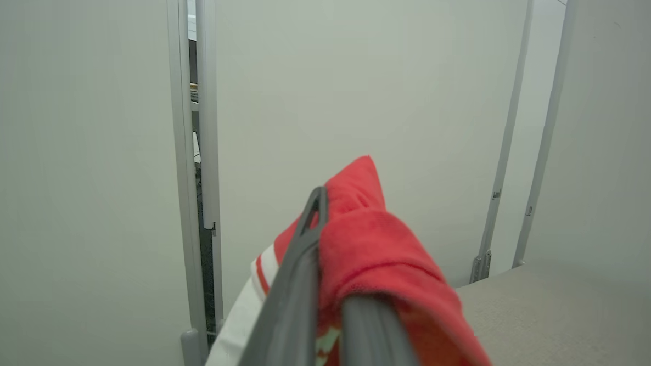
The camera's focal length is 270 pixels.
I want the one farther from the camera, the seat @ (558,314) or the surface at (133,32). seat @ (558,314)
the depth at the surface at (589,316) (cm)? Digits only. 53
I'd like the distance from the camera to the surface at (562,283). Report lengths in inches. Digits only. 26
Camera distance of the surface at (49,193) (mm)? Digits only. 442
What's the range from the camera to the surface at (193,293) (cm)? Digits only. 60
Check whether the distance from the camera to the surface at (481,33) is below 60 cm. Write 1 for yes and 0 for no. 0
